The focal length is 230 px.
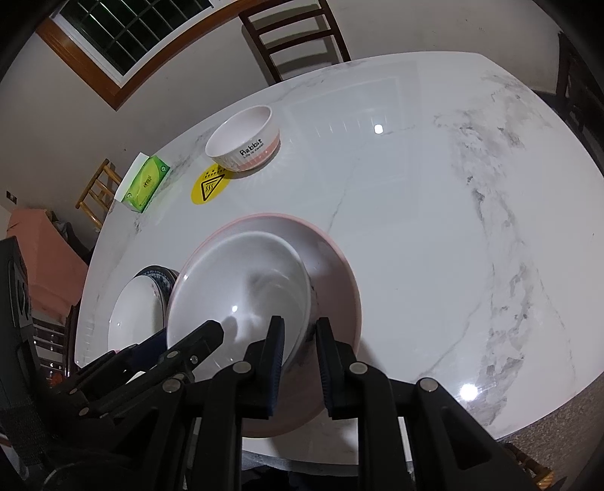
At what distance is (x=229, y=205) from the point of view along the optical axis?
0.316m

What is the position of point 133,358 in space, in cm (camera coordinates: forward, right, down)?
(11.8, -11.2, 6.6)

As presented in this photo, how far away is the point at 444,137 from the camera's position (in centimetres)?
22.2

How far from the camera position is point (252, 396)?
0.221 feet

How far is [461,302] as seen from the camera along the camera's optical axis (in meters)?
0.158

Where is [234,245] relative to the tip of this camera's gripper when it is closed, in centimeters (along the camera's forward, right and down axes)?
(3.7, -4.8, -4.8)

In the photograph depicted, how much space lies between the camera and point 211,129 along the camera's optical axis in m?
0.480

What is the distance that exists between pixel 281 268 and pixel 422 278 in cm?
12.0

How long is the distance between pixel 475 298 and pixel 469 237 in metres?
0.058

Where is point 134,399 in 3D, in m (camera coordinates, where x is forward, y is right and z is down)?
(0.061, -0.063, 0.053)

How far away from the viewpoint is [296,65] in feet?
2.634

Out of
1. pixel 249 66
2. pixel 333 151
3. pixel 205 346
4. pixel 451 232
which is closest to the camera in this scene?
pixel 205 346

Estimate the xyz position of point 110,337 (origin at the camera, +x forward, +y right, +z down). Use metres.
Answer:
(0.265, -0.300, 0.121)

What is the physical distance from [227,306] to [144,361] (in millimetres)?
82

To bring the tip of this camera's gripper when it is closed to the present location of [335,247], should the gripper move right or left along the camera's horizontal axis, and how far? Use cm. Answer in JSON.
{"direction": "right", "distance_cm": 2.0}

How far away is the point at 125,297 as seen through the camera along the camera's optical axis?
285 mm

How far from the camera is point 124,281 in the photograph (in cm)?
37.6

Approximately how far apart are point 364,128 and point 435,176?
12.9 cm

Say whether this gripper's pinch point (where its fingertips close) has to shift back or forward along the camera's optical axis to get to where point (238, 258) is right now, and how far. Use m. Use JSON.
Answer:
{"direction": "forward", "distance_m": 0.042}

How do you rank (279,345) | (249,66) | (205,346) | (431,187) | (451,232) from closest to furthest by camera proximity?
1. (279,345)
2. (205,346)
3. (451,232)
4. (431,187)
5. (249,66)

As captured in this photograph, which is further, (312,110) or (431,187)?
(312,110)

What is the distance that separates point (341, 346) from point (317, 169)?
23.8 cm

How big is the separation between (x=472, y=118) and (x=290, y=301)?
35.1cm

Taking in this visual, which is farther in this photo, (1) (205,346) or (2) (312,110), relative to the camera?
(2) (312,110)

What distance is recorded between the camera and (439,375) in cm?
14.3

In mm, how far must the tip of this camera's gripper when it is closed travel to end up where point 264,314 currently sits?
55

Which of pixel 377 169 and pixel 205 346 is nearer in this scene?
pixel 205 346
